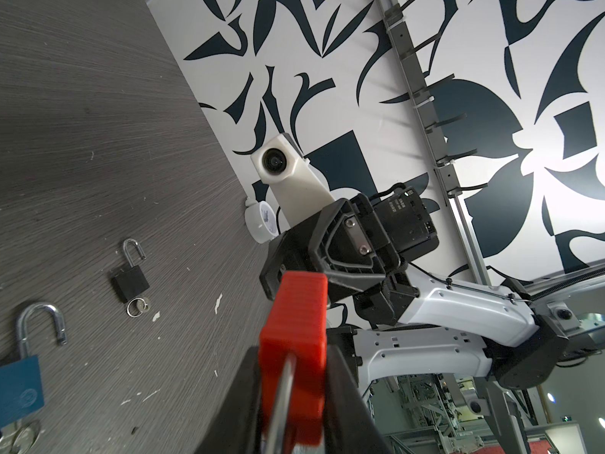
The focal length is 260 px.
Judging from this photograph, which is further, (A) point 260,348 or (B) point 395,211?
(B) point 395,211

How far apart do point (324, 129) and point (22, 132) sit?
52.3cm

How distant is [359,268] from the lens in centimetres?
17.9

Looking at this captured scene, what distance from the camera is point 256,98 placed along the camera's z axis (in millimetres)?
610

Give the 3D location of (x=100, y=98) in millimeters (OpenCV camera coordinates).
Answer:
(-269, -160, 321)

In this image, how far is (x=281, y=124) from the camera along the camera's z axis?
625mm

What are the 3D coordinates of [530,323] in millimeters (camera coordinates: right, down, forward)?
(289, 114, 345)

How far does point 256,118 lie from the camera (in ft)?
2.056

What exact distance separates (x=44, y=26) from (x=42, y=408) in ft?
1.244

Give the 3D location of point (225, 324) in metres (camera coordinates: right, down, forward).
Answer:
(-0.120, 0.141, 0.396)

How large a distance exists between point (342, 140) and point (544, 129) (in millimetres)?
423

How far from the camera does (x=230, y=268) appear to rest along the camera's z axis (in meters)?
0.460

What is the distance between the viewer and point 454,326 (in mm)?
342

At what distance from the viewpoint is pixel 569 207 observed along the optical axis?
61.5cm

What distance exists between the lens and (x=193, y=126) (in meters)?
0.509

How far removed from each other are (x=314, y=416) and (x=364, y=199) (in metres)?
0.167

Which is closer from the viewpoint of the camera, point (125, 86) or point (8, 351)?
point (8, 351)

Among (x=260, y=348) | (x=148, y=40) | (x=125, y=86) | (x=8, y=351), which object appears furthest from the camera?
(x=148, y=40)

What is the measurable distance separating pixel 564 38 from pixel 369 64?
1.197 ft

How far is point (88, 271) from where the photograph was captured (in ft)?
0.790

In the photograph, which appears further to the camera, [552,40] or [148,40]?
[552,40]

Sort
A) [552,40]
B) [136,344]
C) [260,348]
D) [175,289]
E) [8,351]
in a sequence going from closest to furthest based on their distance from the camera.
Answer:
[260,348] → [8,351] → [136,344] → [175,289] → [552,40]

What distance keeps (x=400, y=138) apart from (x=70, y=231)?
618 mm
